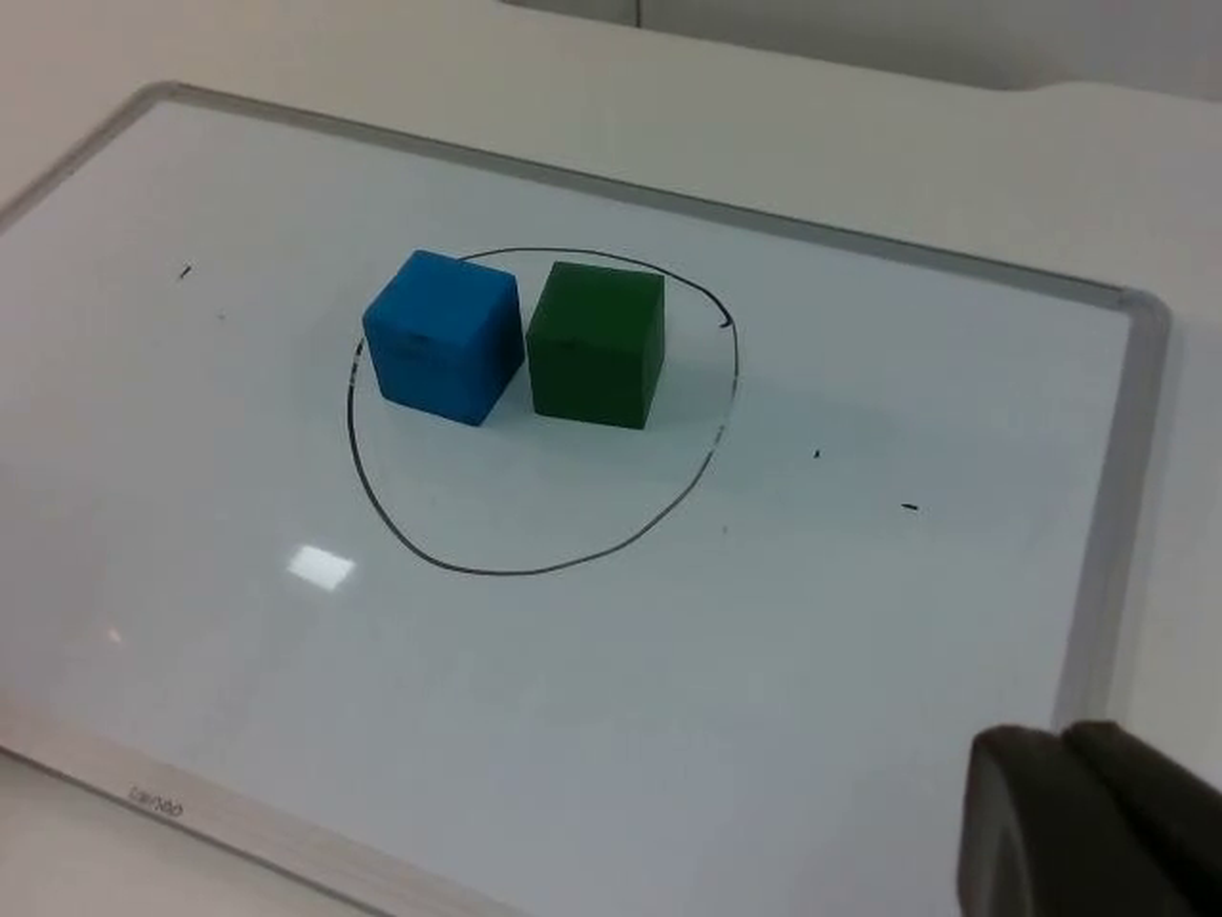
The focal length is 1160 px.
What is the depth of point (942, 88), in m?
0.694
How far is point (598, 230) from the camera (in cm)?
60.7
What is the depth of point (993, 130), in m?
0.664
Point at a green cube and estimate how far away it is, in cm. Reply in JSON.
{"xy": [596, 339], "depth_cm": 47.1}
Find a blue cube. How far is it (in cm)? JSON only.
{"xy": [443, 325], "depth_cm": 48.0}
